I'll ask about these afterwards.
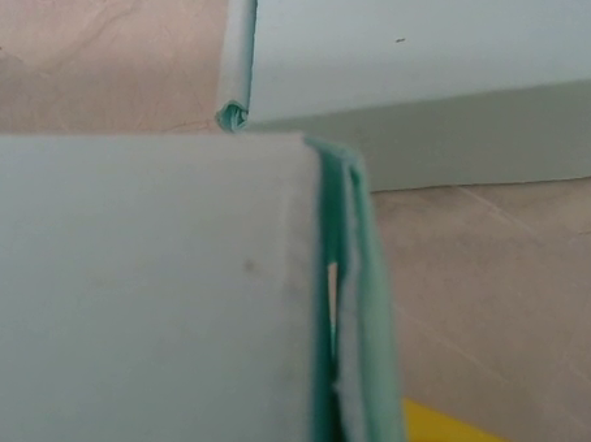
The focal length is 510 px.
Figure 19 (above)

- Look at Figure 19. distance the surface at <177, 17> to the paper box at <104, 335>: 15 cm
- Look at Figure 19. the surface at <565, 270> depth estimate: 12 cm
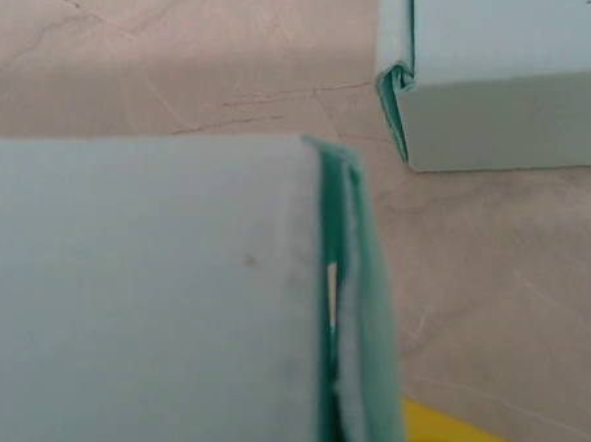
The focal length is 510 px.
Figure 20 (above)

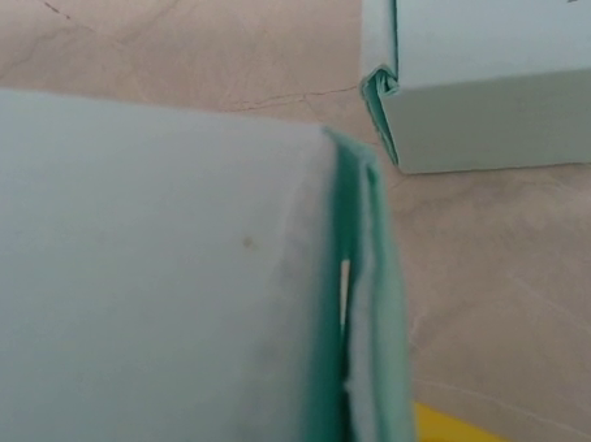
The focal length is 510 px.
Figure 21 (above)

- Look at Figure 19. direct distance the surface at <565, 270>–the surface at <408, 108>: 6 cm
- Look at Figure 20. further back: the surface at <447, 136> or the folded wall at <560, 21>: the surface at <447, 136>
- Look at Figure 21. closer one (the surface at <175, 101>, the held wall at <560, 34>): the held wall at <560, 34>
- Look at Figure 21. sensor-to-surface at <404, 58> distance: 10 cm
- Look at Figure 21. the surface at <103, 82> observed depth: 18 cm
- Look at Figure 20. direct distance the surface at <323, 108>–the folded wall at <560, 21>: 7 cm
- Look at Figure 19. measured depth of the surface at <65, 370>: 6 cm
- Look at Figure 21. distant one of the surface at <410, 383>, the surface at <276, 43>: the surface at <276, 43>
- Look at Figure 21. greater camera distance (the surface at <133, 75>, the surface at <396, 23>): the surface at <133, 75>
